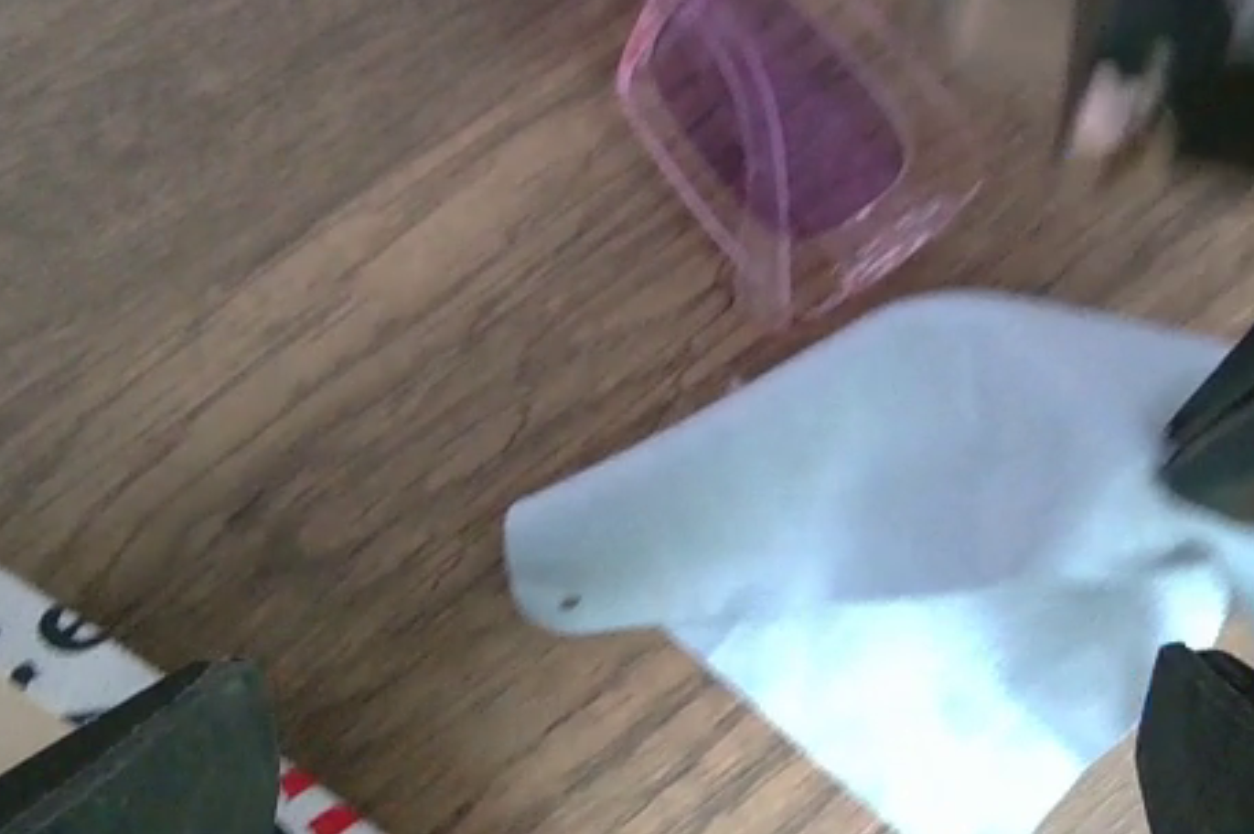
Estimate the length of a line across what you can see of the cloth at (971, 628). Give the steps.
Actual size: about 9.0 cm
Edges: (821, 344), (1060, 795)
Size in pixels = sqrt((1060 - 821)^2 + (795 - 344)^2) = 510 px
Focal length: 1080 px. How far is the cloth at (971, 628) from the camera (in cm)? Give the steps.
Depth = focal length * actual size / size in pixels = 1080 * 9.0 / 510 = 19.1 cm
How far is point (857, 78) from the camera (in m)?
0.192
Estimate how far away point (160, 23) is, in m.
0.217
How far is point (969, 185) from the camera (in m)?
0.190
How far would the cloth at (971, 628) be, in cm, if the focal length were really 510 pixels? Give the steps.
Depth = focal length * actual size / size in pixels = 510 * 9.0 / 510 = 9.0 cm
